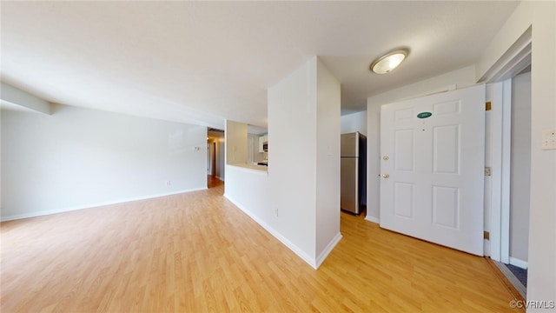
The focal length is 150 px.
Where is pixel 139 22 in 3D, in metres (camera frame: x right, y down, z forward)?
(-1.05, -1.02, 1.16)

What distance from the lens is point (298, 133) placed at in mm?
1801

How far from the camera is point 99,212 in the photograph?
10.4ft

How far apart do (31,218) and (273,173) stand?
4.75 metres

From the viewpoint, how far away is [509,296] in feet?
3.99

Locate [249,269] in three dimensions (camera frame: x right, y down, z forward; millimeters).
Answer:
(-287, 1152, 1556)

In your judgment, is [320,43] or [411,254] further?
[411,254]

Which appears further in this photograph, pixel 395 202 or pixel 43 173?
pixel 43 173

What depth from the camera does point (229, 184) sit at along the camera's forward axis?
13.1 feet

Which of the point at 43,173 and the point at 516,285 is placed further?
the point at 43,173

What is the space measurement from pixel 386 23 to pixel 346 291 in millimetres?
2189

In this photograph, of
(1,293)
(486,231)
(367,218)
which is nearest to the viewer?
(1,293)

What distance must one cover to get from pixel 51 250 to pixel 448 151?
5010 mm

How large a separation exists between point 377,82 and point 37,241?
5176 millimetres

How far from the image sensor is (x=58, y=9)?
3.46 feet

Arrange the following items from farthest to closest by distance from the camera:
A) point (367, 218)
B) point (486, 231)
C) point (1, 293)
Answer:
1. point (367, 218)
2. point (486, 231)
3. point (1, 293)

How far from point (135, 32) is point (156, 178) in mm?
4124

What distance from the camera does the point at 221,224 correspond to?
258 centimetres

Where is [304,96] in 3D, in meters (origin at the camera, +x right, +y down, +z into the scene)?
(0.30, -0.67, 1.73)

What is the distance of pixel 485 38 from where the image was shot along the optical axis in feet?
4.48

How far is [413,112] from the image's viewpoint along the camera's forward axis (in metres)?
2.05

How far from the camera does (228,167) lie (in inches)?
163

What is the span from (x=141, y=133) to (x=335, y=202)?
16.3ft
